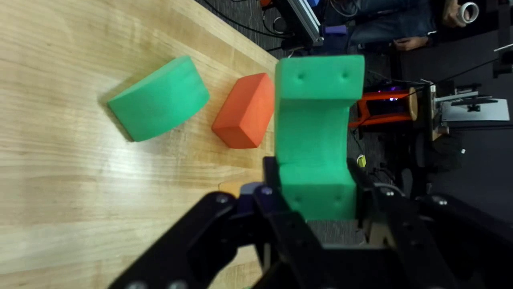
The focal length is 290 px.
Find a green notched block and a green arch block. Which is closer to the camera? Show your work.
Green notched block: pixel (319, 81), depth ~ 13.9 cm
Green arch block: pixel (161, 101), depth ~ 20.9 cm
Comparison: 13.9 < 20.9
Closer to the camera: green notched block
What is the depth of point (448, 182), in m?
4.18
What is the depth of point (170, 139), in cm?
25.4
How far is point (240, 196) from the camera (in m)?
0.13
